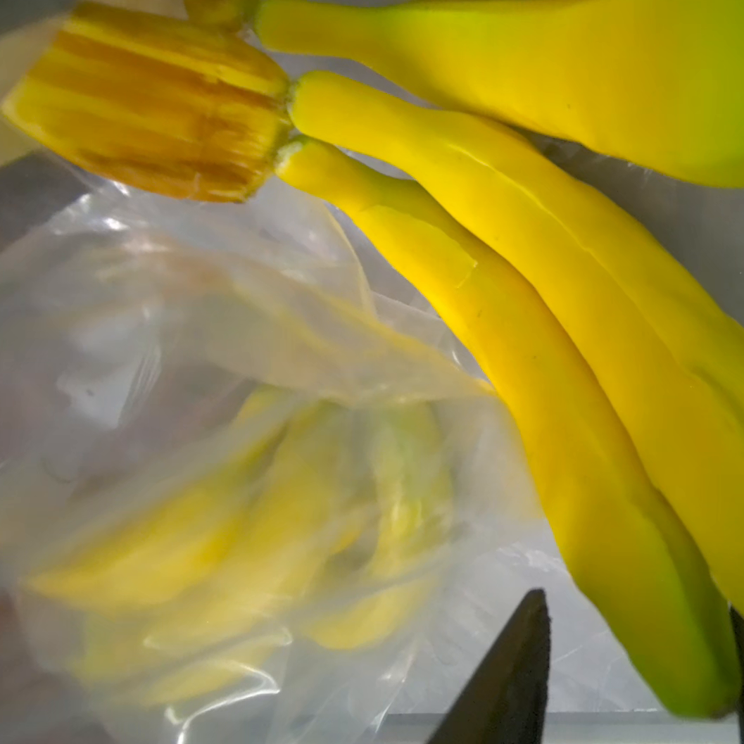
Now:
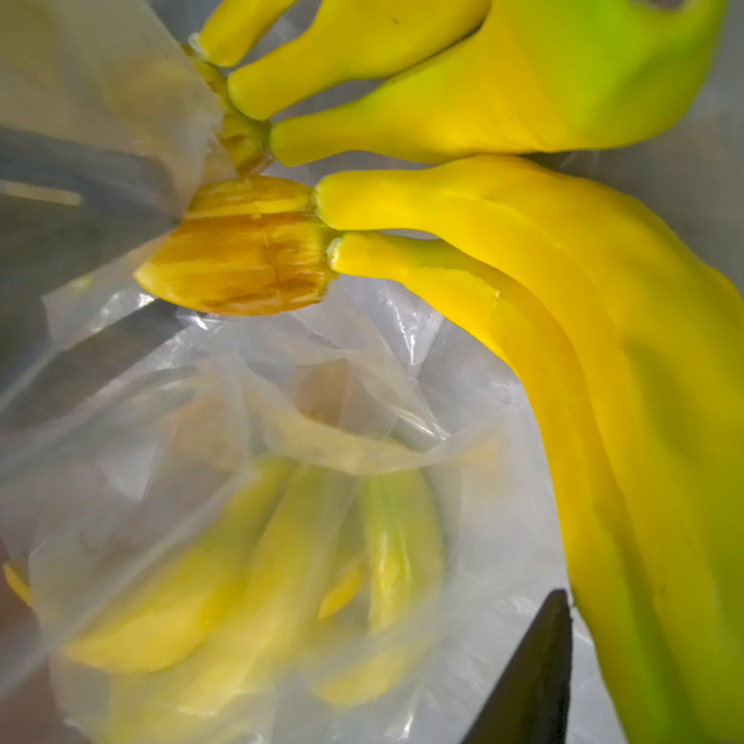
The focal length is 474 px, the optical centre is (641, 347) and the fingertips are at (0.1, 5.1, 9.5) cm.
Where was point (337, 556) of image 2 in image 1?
[347, 499]
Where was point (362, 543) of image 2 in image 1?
[370, 486]
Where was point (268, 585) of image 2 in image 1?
[279, 528]
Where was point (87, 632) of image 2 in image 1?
[68, 563]
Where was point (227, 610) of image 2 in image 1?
[228, 551]
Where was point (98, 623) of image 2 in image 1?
[82, 554]
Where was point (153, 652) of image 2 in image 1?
[143, 590]
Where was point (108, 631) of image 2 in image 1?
[93, 567]
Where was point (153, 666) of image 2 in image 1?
[141, 602]
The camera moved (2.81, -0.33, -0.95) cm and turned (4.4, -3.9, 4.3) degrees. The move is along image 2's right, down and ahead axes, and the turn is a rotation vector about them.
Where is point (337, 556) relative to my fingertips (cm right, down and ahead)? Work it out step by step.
Same point in image 1: (347, 499)
Lens distortion: small
Without the rotation = (347, 499) rotated by (-4.4, 3.9, -4.3) degrees = (395, 554)
Parallax in x = 395 - 337 = 58 px
Pixels from centre = 395 - 641 = -246 px
Depth = (focal length · move right - pixels from centre · move ahead) / parallax = (474 · 2.81 - (-246) · (-0.95)) / 58 = (1331.94 - 233.7) / 58 = 1098.24 / 58 = 18.9 cm
Right of the camera ≈ -12.1 cm
Down from the camera ≈ 7.8 cm
Offset = (right, down, depth) - fingertips = (-12.1, 7.8, 18.9) - (0.1, 5.1, 9.5) = (-12.2, 2.7, 9.4) cm
Between the fingers? no
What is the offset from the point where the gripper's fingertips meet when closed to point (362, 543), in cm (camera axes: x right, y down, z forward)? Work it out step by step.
Same point in image 1: (370, 486)
Lens distortion: small
Without the rotation = (370, 486) rotated by (-4.4, 3.9, -4.3) degrees = (417, 540)
Parallax in x = 417 - 362 = 55 px
Pixels from centre = 417 - 641 = -224 px
Depth = (focal length · move right - pixels from centre · move ahead) / parallax = (474 · 2.81 - (-224) · (-0.95)) / 55 = (1331.94 - 212.8) / 55 = 1119.14 / 55 = 20.3 cm
Right of the camera ≈ -12.0 cm
Down from the camera ≈ 7.9 cm
Offset = (right, down, depth) - fingertips = (-12.0, 7.9, 20.3) - (0.1, 5.1, 9.5) = (-12.1, 2.8, 10.8) cm
Between the fingers? no
